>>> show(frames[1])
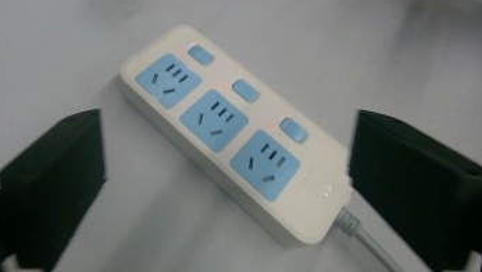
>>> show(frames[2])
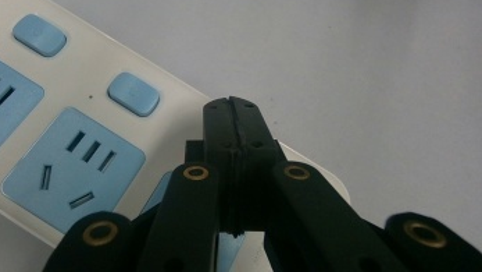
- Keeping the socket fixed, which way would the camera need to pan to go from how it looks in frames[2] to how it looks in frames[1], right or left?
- left
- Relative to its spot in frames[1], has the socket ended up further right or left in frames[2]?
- left
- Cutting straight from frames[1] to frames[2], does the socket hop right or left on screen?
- left
